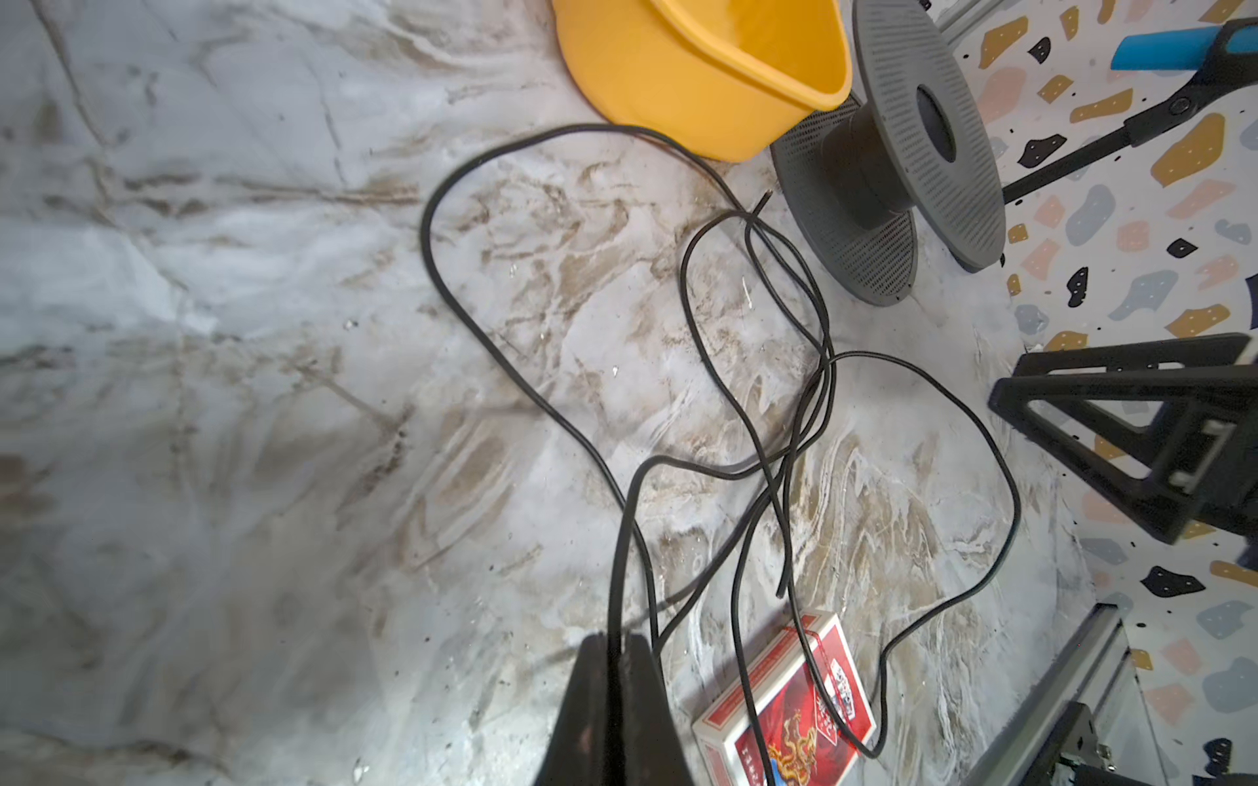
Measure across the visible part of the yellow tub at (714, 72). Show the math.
Real size ≈ 14.7 cm
Opposite edges: (575, 80), (851, 80)
Size in the image = 851 - 575 = 276 px
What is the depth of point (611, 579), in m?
0.180
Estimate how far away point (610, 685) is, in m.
0.085
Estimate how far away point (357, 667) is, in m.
0.131
